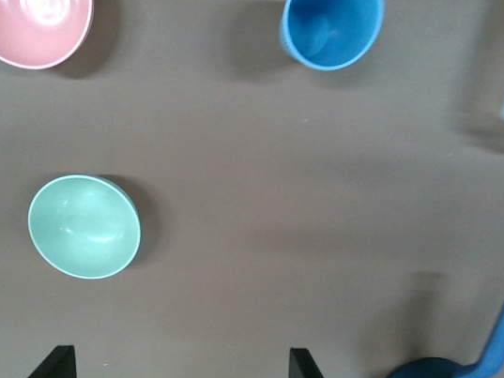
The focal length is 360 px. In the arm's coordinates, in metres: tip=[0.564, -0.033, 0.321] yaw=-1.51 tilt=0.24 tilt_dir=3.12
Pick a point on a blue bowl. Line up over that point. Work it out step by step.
Blue bowl: at (327, 32)
Where the gripper would land: (203, 181)
Error right in the picture ≈ 0.142 m
Error up in the picture ≈ 0.171 m
Picture right, in the arm's axes = (cos(yaw), sin(yaw)) = (cos(-1.51), sin(-1.51)) = (0.061, -0.998)
Picture up, in the arm's axes = (-sin(yaw), cos(yaw)) = (0.998, 0.061)
Move = error right × picture right + error up × picture up = 0.142 × (0.061, -0.998) + 0.171 × (0.998, 0.061) = (0.179, -0.131) m
Target = tip + move = (0.564, -0.033) + (0.179, -0.131) = (0.743, -0.164) m
Distance to move = √(0.179² + (-0.131)²) = 0.222 m
Lined up before moving (within 0.02 m)? 0.222 ≥ 0.02, so no
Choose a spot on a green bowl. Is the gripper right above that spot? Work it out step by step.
Green bowl: at (83, 219)
Where the gripper would land: (203, 181)
Error right in the picture ≈ -0.162 m
Error up in the picture ≈ -0.049 m
Picture right, in the arm's axes = (cos(yaw), sin(yaw)) = (cos(-1.51), sin(-1.51)) = (0.061, -0.998)
Picture up, in the arm's axes = (-sin(yaw), cos(yaw)) = (0.998, 0.061)
Move = error right × picture right + error up × picture up = -0.162 × (0.061, -0.998) + (-0.049) × (0.998, 0.061) = (-0.059, 0.159) m
Target = tip + move = (0.564, -0.033) + (-0.059, 0.159) = (0.505, 0.126) m
Distance to move = √((-0.059)² + 0.159²) = 0.170 m
Lined up (within 0.02 m)? 0.170 ≥ 0.02, so no
